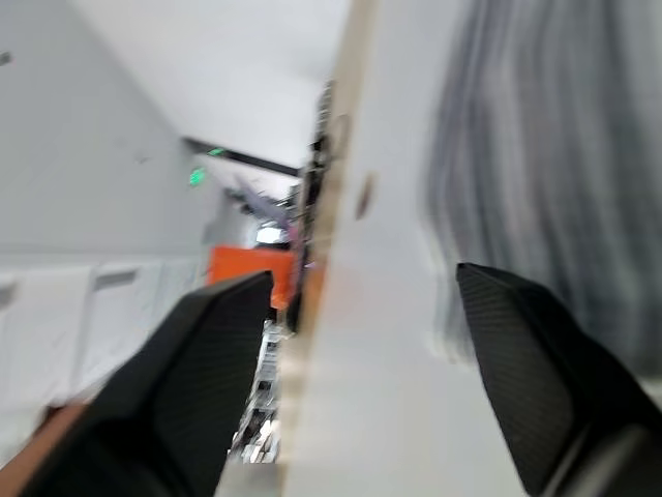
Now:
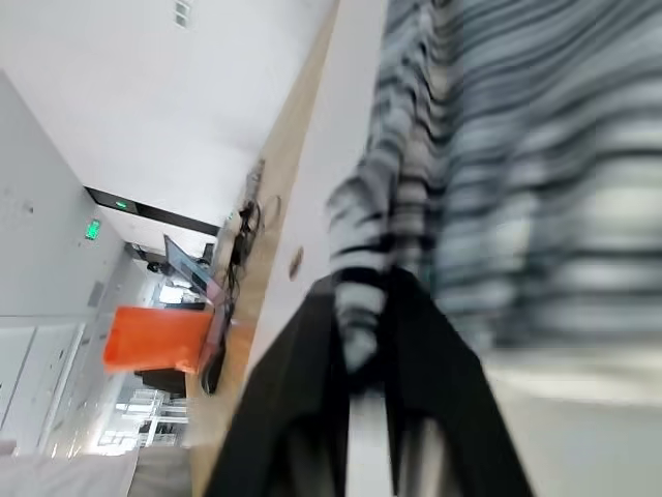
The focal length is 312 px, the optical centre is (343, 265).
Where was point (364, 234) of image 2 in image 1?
moved
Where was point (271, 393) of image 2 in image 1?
on the gripper
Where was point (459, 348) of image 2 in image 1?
on the gripper
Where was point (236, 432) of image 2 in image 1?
on the gripper
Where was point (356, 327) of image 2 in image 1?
moved
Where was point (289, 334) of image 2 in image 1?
on the gripper
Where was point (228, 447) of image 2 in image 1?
on the gripper
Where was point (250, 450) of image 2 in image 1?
on the gripper
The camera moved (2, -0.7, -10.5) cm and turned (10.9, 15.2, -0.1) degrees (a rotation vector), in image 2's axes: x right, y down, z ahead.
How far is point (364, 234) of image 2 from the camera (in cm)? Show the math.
In image 1: it moved, so can't triangulate
Depth ≈ 7.8 cm
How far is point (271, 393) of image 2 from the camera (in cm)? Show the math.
In image 1: it moves with the camera, so can't triangulate
Depth ≈ 5.8 cm
